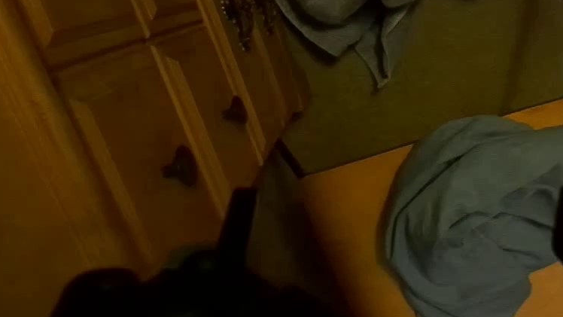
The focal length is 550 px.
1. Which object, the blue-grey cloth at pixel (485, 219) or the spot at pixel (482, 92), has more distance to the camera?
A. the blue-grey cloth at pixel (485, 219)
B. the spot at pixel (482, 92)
B
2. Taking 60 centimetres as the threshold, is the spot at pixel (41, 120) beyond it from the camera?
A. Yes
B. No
B
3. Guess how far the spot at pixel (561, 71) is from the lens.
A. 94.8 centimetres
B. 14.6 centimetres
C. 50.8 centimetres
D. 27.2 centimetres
A
